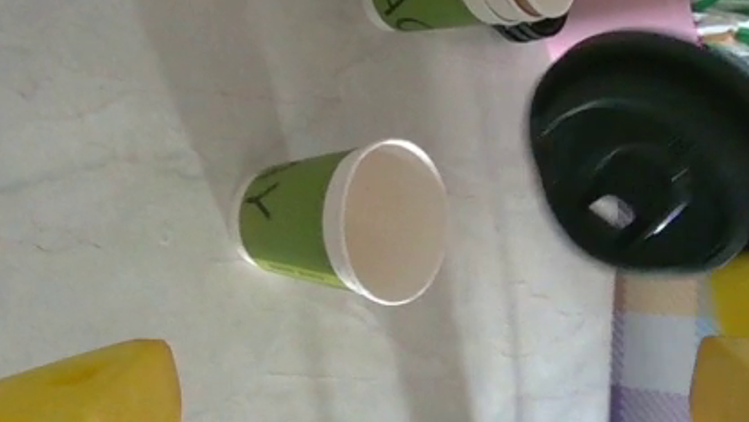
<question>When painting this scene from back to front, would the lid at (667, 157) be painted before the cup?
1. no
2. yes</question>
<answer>1.</answer>
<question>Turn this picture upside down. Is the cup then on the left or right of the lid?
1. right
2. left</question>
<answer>1.</answer>
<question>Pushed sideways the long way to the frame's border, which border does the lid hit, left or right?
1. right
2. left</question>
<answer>2.</answer>
